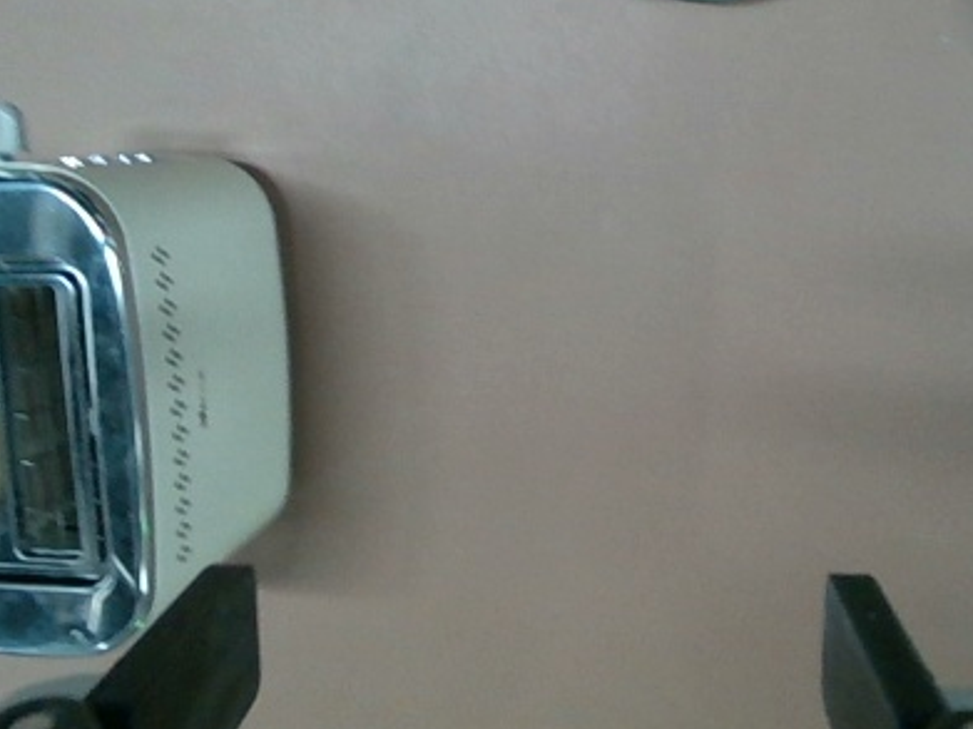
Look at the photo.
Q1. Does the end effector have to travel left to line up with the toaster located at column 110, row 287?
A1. Yes

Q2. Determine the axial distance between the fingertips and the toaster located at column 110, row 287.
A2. 0.299 metres

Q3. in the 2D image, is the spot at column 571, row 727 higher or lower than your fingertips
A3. Lower

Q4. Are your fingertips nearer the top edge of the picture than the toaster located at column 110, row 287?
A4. No

